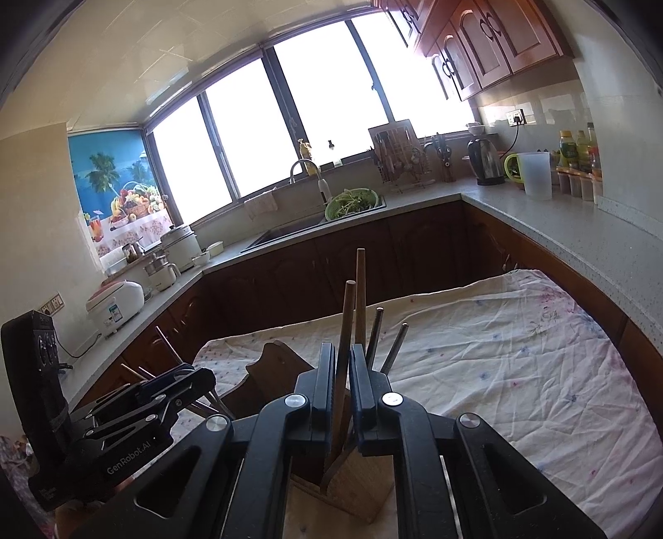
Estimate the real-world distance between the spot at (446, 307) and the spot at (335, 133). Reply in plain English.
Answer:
The distance from the spot at (446, 307) to the spot at (335, 133) is 160 cm.
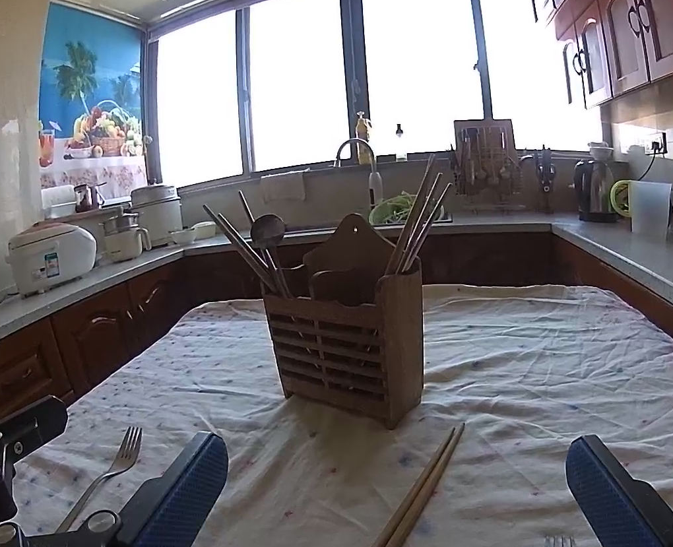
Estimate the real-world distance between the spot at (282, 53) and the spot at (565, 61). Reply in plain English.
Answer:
The distance from the spot at (282, 53) to the spot at (565, 61) is 151 cm.
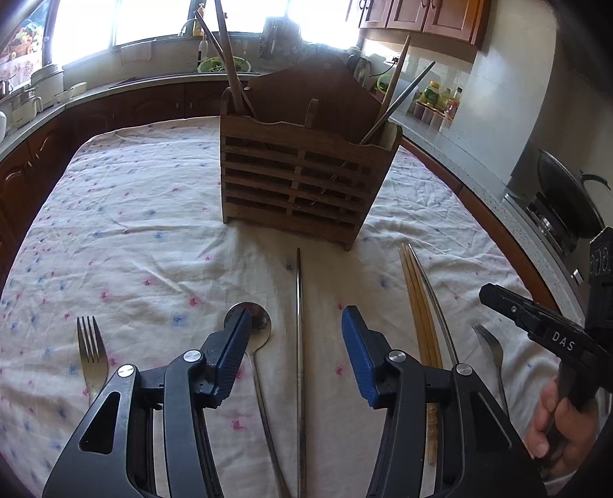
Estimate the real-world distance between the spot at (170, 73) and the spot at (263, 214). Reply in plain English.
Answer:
The distance from the spot at (170, 73) to the spot at (263, 214) is 158 cm.
